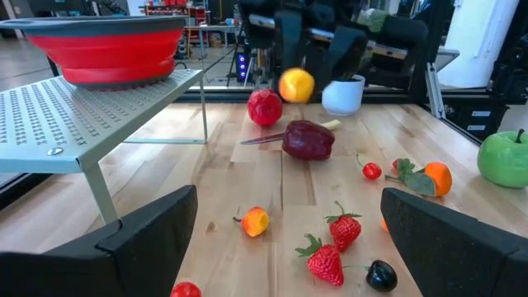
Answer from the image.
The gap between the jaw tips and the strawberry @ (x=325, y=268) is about 158mm.
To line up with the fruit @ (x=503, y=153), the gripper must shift right.
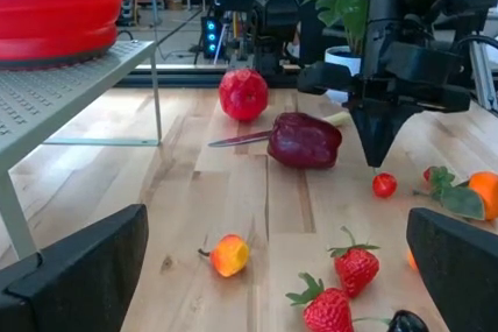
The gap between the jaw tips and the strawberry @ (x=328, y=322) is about 158mm.
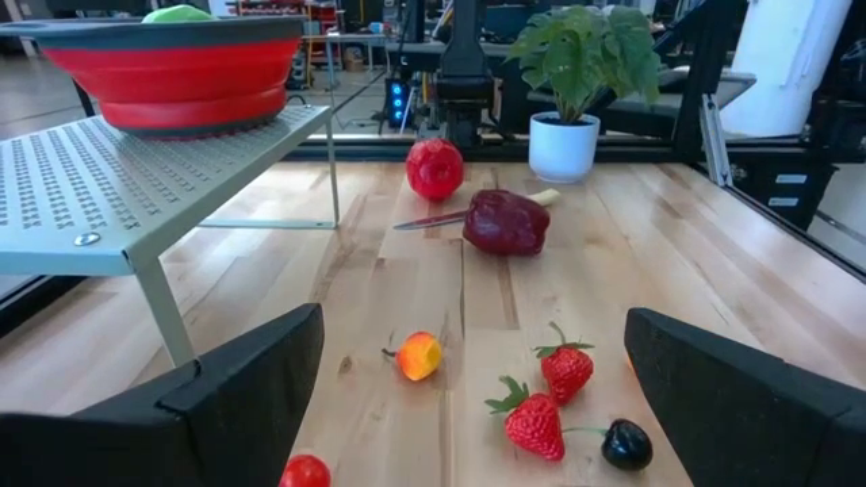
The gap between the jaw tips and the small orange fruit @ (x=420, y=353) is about 203mm.
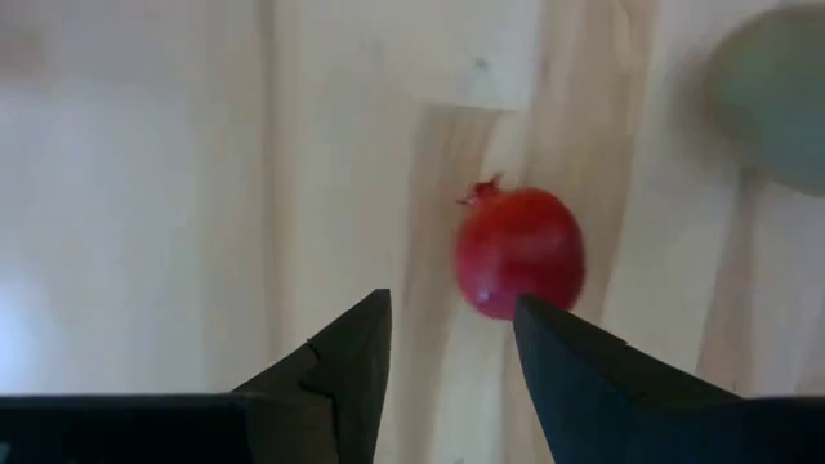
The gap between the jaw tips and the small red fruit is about 34mm.
